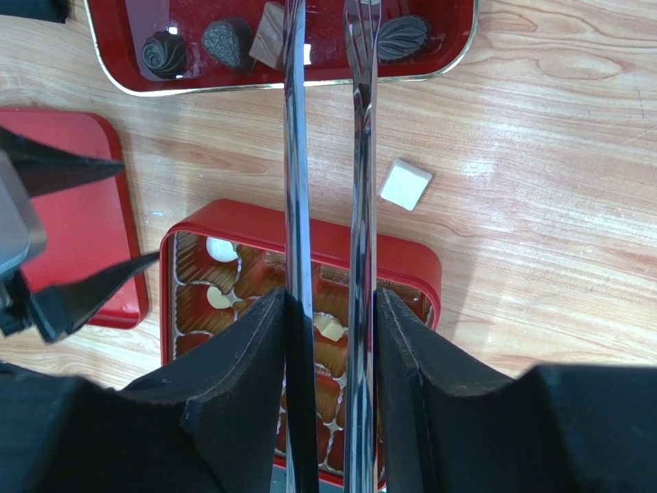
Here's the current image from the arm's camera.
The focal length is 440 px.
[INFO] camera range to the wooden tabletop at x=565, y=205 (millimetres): 275
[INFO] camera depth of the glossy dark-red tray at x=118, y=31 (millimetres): 295
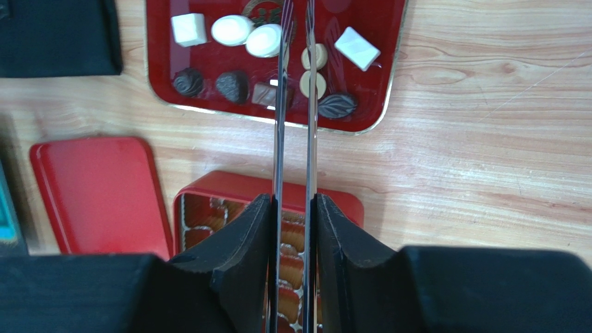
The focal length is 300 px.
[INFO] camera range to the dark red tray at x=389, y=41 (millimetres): 255
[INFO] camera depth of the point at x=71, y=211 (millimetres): 410
